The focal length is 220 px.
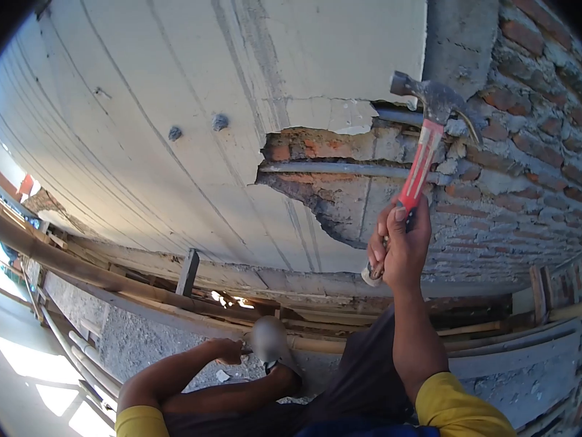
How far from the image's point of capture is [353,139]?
0.385 m

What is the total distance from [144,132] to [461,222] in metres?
0.897

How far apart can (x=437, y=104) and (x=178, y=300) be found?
1.078 m

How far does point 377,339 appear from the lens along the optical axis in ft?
1.524

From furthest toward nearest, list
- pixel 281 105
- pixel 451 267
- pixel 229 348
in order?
pixel 451 267 > pixel 229 348 > pixel 281 105

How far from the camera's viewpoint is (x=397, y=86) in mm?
187

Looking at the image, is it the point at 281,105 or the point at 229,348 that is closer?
the point at 281,105

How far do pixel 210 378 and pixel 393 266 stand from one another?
2.285 ft

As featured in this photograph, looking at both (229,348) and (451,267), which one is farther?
(451,267)

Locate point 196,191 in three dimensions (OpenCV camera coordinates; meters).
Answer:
(-0.265, -0.080, 0.587)

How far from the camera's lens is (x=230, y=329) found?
61.1cm

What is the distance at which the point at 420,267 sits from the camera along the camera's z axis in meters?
0.238

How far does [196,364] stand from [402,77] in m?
0.546

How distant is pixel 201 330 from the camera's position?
22.53 inches

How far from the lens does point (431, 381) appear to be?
22.5cm

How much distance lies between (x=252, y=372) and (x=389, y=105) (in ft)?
2.498

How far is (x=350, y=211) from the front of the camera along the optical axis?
589 mm

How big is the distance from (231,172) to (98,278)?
0.513 meters

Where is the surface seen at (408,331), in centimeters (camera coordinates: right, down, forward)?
(17.2, 16.2, 26.5)

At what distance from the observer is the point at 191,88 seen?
302 millimetres

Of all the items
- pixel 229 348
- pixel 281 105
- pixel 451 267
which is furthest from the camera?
pixel 451 267

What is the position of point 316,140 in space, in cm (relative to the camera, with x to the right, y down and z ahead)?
(4.8, -15.0, 40.9)
